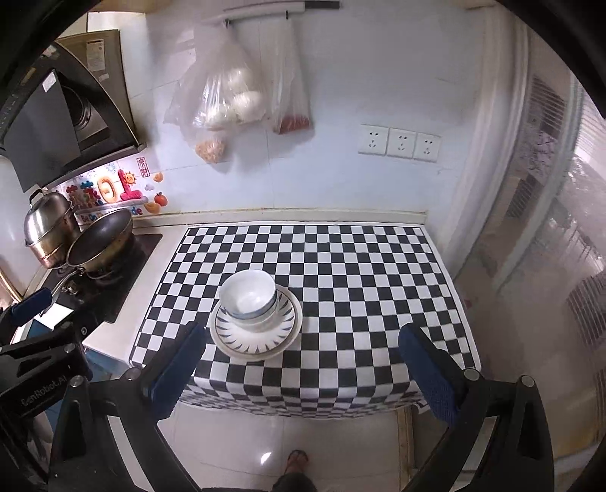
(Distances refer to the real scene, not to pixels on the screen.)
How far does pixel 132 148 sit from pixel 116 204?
0.402 metres

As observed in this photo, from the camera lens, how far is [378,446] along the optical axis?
0.824 m

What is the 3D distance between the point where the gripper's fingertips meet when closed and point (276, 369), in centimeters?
38.0

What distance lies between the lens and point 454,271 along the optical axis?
2.302 feet

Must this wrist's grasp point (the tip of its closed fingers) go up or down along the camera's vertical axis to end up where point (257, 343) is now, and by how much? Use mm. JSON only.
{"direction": "down", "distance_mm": 148}

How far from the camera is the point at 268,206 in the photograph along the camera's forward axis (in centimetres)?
78.5

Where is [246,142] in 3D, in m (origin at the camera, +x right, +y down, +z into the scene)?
(-0.165, -0.331, 0.617)

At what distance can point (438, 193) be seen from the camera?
2.275 feet

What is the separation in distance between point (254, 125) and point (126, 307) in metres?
0.660

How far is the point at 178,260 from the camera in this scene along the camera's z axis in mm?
684

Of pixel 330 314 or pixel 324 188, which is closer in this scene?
pixel 330 314

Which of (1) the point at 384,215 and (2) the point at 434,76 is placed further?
(1) the point at 384,215

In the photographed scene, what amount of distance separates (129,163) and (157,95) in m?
0.292

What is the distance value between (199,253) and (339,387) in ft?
1.872

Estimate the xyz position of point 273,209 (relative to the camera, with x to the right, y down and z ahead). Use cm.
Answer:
(-10.1, -15.9, 78.9)

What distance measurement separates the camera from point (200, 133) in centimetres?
56.2

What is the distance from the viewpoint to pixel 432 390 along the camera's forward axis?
0.074m

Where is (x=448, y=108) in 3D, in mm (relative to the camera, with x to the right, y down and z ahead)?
(426, -432, 481)

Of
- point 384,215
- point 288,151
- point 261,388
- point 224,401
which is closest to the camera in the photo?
point 261,388

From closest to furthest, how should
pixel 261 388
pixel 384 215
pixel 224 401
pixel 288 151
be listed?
pixel 261 388 → pixel 224 401 → pixel 288 151 → pixel 384 215

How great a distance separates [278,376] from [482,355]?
62.9 cm

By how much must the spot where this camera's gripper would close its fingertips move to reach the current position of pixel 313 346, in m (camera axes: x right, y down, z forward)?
(0.023, 0.164, 0.354)

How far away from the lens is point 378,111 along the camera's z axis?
529 millimetres

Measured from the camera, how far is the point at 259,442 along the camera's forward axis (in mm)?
866

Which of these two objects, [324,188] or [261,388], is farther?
[324,188]

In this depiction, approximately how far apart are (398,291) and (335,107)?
1.718 feet

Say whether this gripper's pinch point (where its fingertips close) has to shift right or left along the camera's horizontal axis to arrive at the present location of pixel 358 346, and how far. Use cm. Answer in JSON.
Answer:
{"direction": "right", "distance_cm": 12.3}
